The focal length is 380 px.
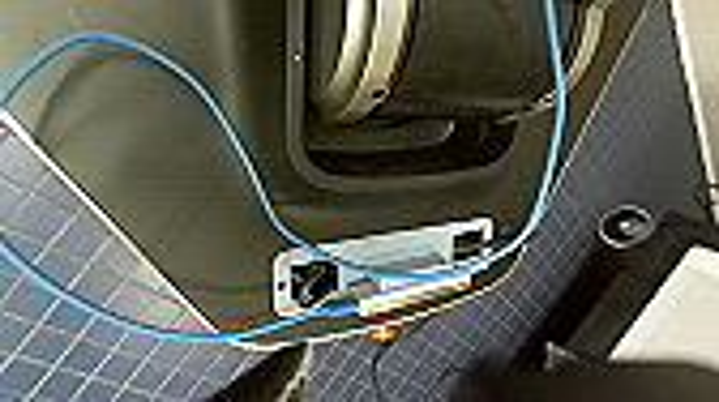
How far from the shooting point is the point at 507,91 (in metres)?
0.241

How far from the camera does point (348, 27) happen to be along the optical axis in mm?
183

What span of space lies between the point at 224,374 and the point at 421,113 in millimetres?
609

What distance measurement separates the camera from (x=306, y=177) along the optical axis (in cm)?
24.4

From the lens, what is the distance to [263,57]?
0.739 ft

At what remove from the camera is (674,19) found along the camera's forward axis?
0.976 meters

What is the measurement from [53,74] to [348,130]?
0.196m

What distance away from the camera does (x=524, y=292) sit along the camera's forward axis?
1.040m

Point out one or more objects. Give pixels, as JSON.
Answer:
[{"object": "blue cable", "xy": [267, 203]}]

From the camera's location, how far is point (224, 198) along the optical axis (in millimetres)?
248

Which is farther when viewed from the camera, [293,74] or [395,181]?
[395,181]

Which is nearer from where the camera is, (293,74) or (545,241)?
(293,74)

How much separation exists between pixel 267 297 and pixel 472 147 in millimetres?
220

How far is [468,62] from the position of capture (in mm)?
209

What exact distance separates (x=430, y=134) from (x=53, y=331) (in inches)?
21.73

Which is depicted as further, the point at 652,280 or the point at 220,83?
the point at 652,280

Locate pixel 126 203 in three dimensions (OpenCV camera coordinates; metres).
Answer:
(-0.132, -0.004, 0.221)

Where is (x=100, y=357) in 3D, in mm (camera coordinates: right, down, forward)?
(-368, 214, 554)
